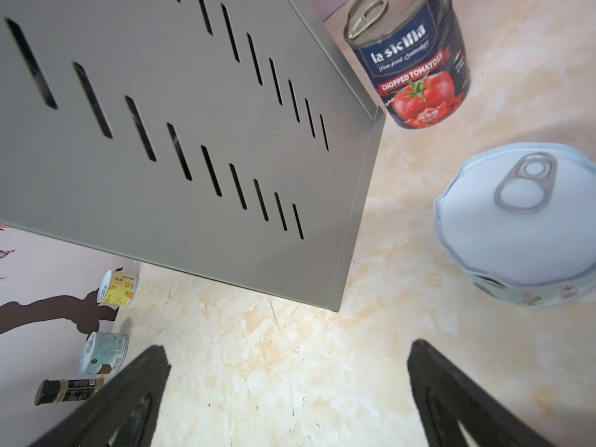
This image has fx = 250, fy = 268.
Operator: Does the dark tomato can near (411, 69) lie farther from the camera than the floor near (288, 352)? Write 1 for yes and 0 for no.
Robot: 0
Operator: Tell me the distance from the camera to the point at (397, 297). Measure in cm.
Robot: I'd say 21.8 cm.
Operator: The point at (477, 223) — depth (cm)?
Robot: 14.5 cm.
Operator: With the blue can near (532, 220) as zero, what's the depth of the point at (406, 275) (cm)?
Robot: Estimated 8.9 cm.
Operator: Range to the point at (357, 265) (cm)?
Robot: I'd estimate 25.2 cm.
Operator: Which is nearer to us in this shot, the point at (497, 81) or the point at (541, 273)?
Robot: Should be the point at (541, 273).
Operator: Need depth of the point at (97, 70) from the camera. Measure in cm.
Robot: 10.2 cm from the camera.
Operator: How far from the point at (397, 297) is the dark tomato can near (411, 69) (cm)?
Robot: Close to 17.4 cm.
